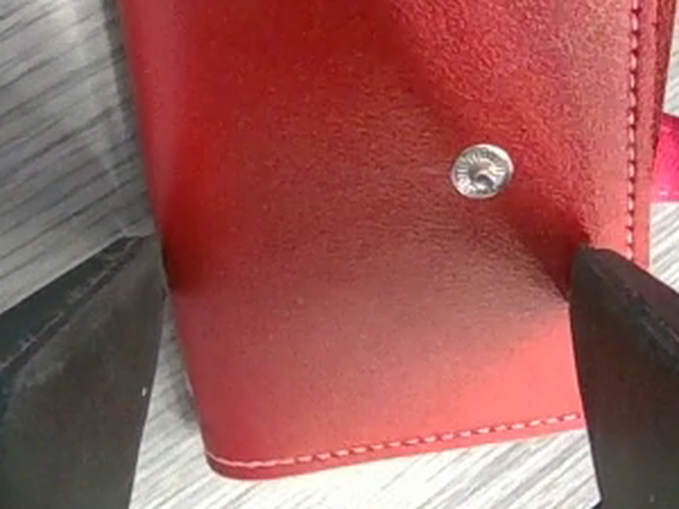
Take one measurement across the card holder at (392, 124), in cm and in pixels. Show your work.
Physical span ≈ 7.5 cm
Edges: (146, 163), (665, 81)
Apparent span = √((665 - 146)² + (163 - 81)²) = 525 px
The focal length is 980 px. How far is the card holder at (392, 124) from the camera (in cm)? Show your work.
Distance = focal length × physical span / apparent span = 980 × 7.5 / 525 = 14.0 cm
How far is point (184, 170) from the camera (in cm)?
14.0
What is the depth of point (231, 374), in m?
0.155
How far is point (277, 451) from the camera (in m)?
0.163
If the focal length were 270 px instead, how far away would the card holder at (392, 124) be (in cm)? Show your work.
Distance = focal length × physical span / apparent span = 270 × 7.5 / 525 = 3.9 cm
